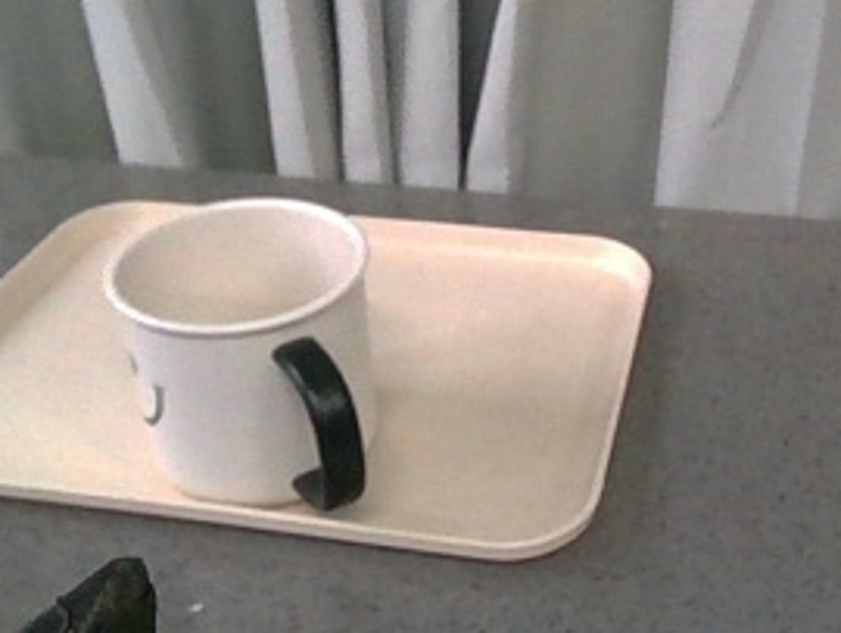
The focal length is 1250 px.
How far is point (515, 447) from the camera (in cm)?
49.9
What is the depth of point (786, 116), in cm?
62.8
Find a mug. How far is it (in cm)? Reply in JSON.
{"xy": [238, 294], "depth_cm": 50.6}
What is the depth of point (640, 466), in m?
0.491
